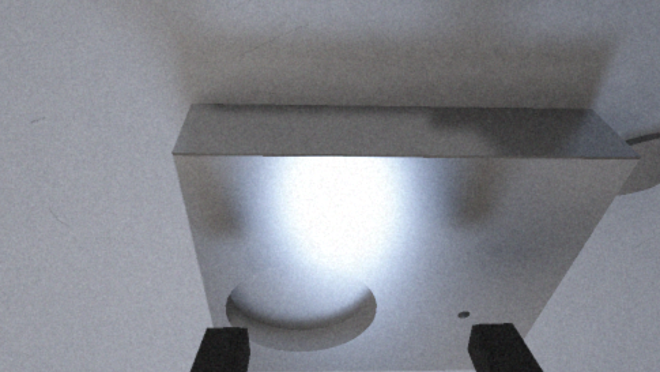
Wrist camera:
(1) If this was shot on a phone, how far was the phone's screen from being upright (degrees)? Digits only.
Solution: 50
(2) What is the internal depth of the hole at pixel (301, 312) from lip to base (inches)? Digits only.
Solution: 0.4
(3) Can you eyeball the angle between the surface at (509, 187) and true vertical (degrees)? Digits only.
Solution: 90
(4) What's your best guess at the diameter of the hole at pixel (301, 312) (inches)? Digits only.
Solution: 2.1
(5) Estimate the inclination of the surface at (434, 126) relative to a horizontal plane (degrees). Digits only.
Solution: 90
